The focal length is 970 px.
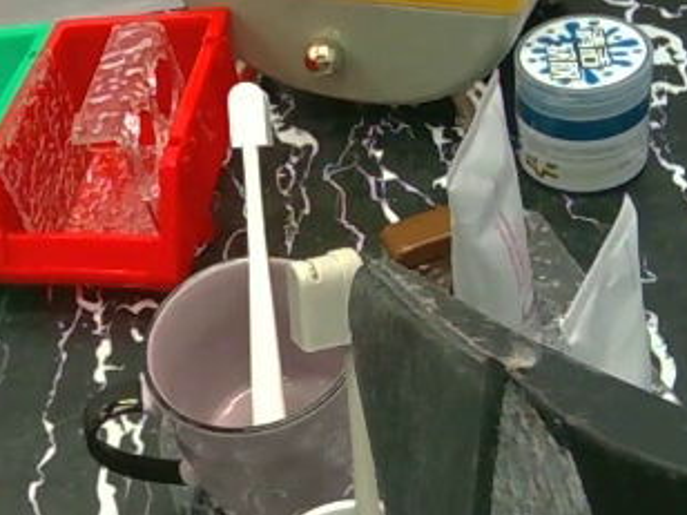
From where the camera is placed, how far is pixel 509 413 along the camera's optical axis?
0.320 feet

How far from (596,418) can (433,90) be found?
0.48 meters

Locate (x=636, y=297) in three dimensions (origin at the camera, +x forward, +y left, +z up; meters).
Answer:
(0.294, -0.079, -0.010)

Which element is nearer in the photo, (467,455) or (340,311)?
(467,455)

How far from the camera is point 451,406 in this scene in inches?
4.41

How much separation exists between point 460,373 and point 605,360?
18.5 centimetres

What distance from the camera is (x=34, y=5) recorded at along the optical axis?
0.76 m

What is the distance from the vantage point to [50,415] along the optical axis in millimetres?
490

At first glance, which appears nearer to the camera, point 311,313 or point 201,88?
point 311,313

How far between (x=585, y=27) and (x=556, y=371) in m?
0.45

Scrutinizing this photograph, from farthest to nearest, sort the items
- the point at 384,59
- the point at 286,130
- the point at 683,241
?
the point at 286,130 > the point at 384,59 > the point at 683,241

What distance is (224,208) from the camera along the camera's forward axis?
1.882 feet

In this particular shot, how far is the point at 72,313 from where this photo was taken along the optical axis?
0.54 meters

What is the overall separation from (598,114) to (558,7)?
0.593 ft

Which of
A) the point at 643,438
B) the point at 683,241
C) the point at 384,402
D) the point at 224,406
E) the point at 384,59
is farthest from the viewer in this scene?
the point at 384,59

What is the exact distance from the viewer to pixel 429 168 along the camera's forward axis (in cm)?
57.5

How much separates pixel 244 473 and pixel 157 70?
25.2cm

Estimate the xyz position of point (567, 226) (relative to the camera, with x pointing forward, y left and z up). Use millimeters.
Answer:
(531, -110, 17)

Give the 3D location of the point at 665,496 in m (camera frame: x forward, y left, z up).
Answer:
(0.074, -0.021, -0.016)

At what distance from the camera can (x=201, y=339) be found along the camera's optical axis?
42.3 cm

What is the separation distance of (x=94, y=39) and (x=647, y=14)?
344 mm

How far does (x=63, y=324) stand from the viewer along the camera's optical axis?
53.2cm
